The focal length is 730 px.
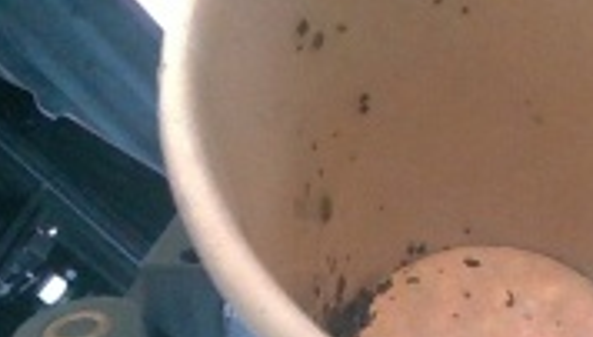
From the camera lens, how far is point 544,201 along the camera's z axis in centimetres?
14.8

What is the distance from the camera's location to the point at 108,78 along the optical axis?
2.20m

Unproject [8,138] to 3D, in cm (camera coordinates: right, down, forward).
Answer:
(-46.9, -5.3, 131.1)

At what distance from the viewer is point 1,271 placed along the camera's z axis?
119.8cm

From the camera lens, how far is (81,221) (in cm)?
135.1

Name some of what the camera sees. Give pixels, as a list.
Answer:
- cup [541, 145]

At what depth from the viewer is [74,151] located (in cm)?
138.0

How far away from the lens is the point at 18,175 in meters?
1.31

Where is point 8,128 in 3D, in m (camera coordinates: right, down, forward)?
(-0.473, -0.070, 1.319)

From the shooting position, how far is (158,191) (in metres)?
1.46

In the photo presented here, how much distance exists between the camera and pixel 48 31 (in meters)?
2.15
